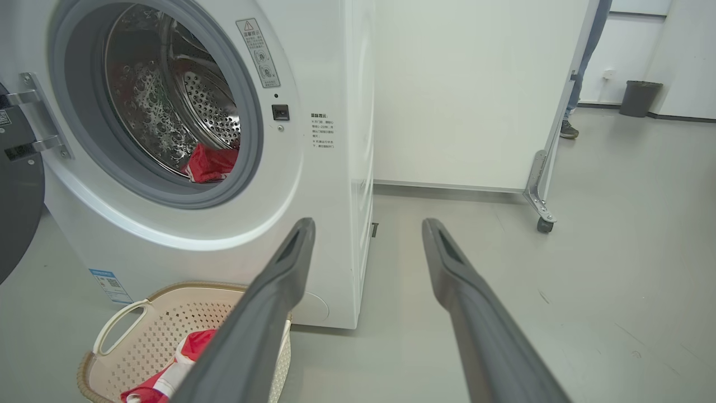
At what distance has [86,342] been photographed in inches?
21.29

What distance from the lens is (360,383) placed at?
19.04 inches

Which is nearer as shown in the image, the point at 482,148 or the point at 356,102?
the point at 356,102

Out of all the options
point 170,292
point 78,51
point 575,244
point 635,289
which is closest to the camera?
point 78,51

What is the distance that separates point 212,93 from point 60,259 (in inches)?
26.33

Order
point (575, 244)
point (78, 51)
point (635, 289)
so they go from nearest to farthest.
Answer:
1. point (78, 51)
2. point (635, 289)
3. point (575, 244)

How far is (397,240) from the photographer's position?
84.3 centimetres

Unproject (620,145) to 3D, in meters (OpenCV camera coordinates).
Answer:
(1.580, -0.468, 1.577)

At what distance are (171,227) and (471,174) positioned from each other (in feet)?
2.861

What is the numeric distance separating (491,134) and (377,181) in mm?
403

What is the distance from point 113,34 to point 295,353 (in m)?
0.611

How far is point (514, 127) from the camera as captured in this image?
829 mm

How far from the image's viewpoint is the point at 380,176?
99.0 centimetres

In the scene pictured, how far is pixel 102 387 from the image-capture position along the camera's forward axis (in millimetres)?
367

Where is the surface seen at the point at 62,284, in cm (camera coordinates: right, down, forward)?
(-76.5, 16.0, 67.8)

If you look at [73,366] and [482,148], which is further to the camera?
[482,148]

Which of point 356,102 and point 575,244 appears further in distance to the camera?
point 575,244

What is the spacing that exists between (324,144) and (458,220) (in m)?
0.701

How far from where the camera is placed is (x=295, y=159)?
0.377 m

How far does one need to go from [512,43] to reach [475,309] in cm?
89.7

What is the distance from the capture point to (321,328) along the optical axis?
58.3cm

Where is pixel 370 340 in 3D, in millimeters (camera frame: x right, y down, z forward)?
(27, 239, 555)

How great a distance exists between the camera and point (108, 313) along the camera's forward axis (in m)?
0.603
